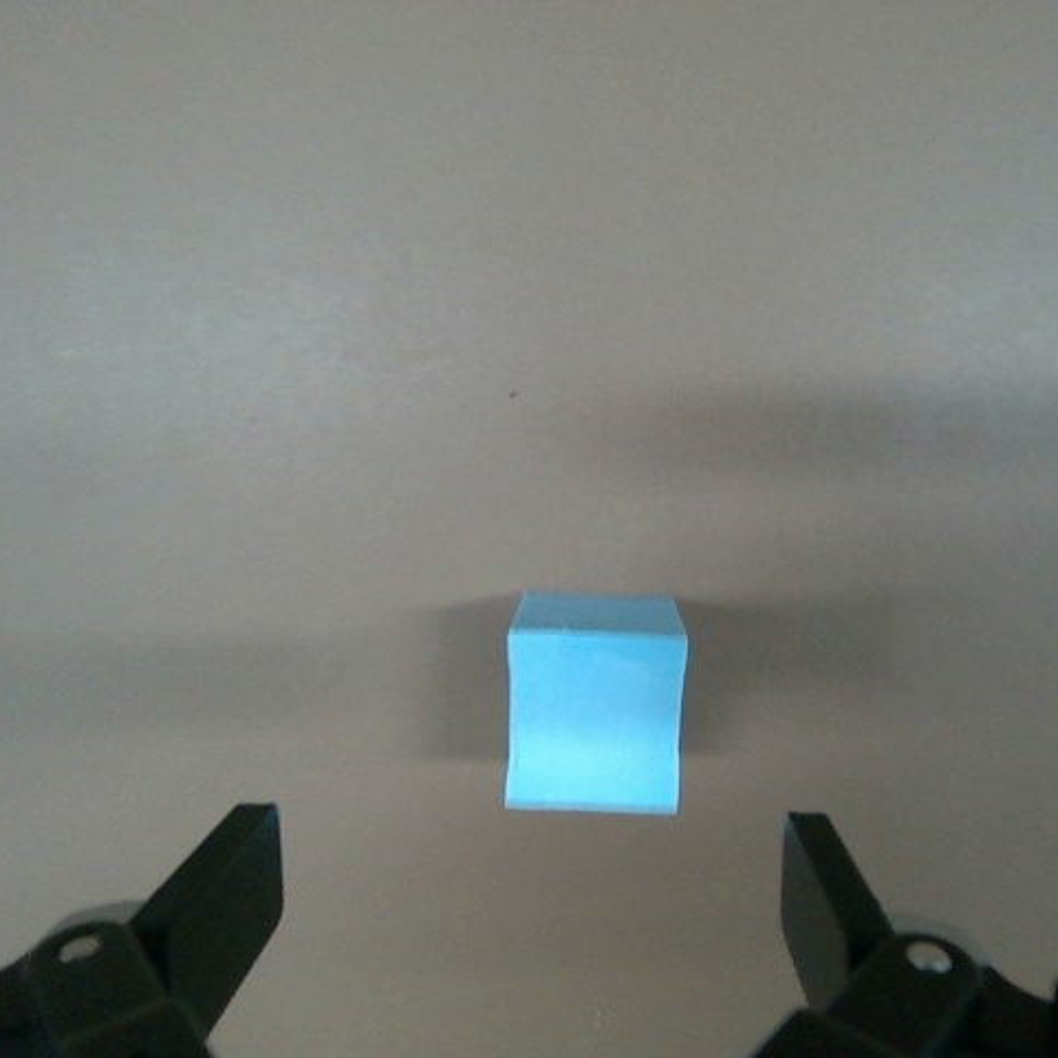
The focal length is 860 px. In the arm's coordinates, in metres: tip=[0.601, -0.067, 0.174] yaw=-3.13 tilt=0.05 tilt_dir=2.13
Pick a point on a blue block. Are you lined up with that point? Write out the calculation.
Blue block: pixel (596, 660)
Spot straight below the gripper: (544, 682)
Error right in the image ≈ 0.017 m
Error up in the image ≈ 0.007 m
Image right, in the arm's axes = (cos(yaw), sin(yaw)) = (cos(-3.13), sin(-3.13)) = (-1.000, -0.012)
Image up, in the arm's axes = (-sin(yaw), cos(yaw)) = (0.012, -1.000)
Move = error right × image right + error up × image up = 0.017 × (-1.000, -0.012) + 0.007 × (0.012, -1.000) = (-0.017, -0.007) m
New position = tip + move = (0.601, -0.067) + (-0.017, -0.007) = (0.584, -0.074) m
Distance to move = √((-0.017)² + (-0.007)²) = 0.018 m
Lined up (within 0.02 m)? 0.018 < 0.02, so yes
